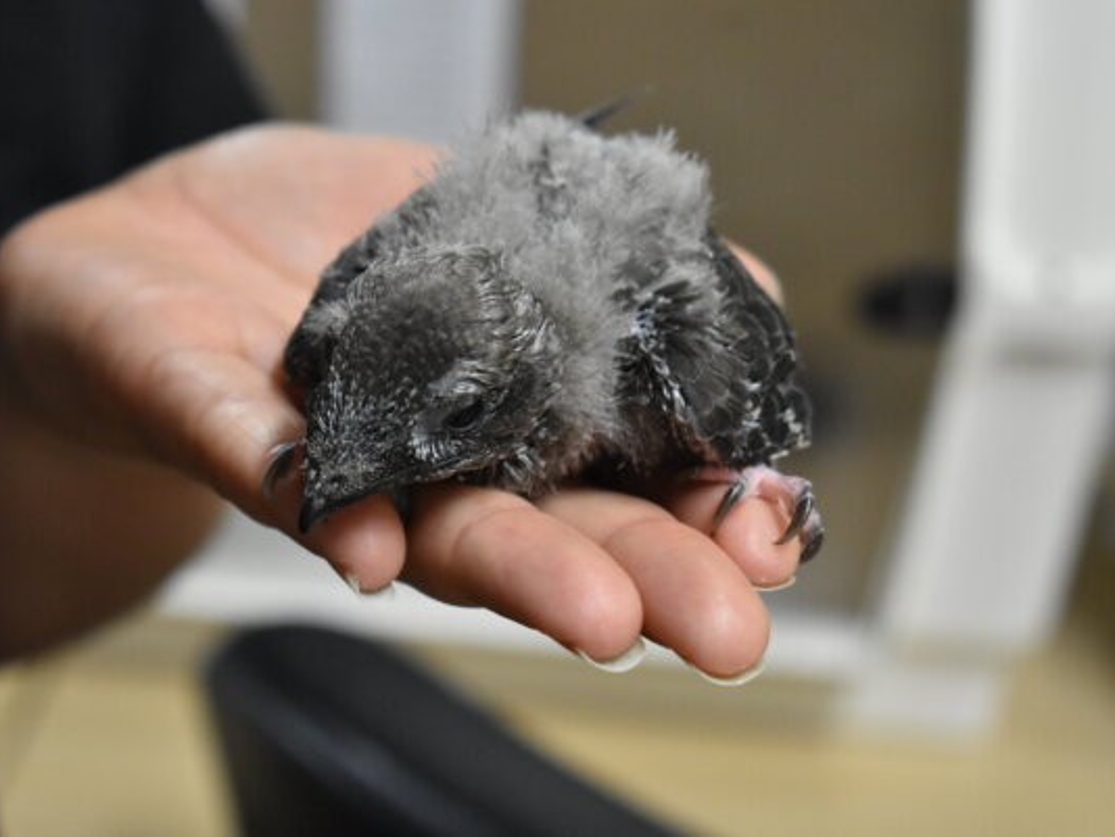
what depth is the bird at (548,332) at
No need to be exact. 11 in.
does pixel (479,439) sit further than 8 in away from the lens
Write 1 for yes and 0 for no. 1
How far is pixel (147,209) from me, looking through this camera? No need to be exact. 13 in.
